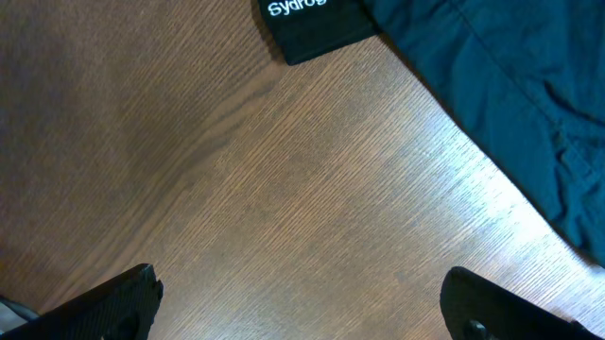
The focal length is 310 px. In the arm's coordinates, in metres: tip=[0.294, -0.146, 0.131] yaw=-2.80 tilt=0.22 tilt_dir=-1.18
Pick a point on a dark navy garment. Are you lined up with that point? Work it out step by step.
Dark navy garment: at (505, 56)
Going straight down, the gripper lands at: (302, 176)
Error right in the picture ≈ 0.142 m
Error up in the picture ≈ 0.088 m
Picture right, in the arm's axes = (cos(yaw), sin(yaw)) = (cos(-2.80), sin(-2.80)) = (-0.942, -0.335)
Picture up, in the arm's axes = (-sin(yaw), cos(yaw)) = (0.335, -0.942)
Move = error right * picture right + error up * picture up = 0.142 * (-0.942, -0.335) + 0.088 * (0.335, -0.942) = (-0.104, -0.130) m
Target = tip + move = (0.294, -0.146) + (-0.104, -0.130) = (0.190, -0.276) m
Distance to move = sqrt((-0.104)^2 + (-0.130)^2) = 0.166 m
Lined up (within 0.02 m)? 0.166 >= 0.02, so no
